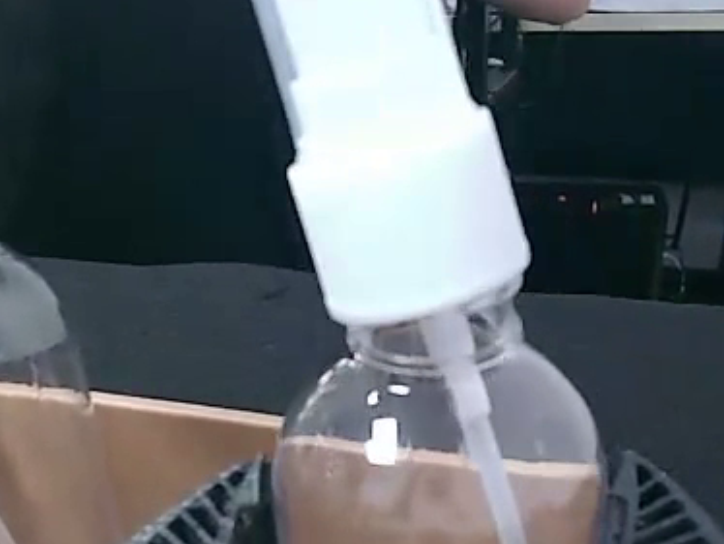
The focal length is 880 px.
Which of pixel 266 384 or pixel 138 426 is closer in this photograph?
pixel 138 426

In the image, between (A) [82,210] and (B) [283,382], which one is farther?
(A) [82,210]

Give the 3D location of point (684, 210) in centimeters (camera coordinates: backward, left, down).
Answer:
(-196.6, -71.6, -13.7)

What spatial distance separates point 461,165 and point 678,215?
1990 millimetres

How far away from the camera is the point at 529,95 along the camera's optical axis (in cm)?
184.3

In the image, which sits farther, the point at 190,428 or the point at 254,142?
the point at 254,142

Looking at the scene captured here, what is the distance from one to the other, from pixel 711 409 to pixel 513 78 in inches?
58.02

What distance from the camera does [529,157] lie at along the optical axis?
75.20 inches

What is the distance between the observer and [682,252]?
6.594ft

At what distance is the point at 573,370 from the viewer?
0.282 m

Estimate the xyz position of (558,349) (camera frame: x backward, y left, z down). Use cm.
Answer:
(-29.4, -6.6, 2.6)

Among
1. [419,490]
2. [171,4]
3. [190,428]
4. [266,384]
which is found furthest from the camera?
[171,4]

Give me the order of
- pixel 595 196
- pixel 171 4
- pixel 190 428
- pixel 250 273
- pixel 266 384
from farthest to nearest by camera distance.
pixel 595 196
pixel 171 4
pixel 250 273
pixel 266 384
pixel 190 428

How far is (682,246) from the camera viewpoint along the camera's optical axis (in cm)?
200.4

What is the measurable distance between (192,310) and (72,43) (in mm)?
266

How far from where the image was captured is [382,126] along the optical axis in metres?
0.107

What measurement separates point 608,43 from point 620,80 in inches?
3.17

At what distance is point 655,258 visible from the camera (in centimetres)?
190.3

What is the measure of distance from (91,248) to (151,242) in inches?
1.58

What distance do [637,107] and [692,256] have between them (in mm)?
389

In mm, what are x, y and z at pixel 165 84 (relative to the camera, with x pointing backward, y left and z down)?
(-558, 122, -116)

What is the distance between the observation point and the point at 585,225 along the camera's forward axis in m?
1.878

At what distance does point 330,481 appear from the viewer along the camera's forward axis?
4.51 inches
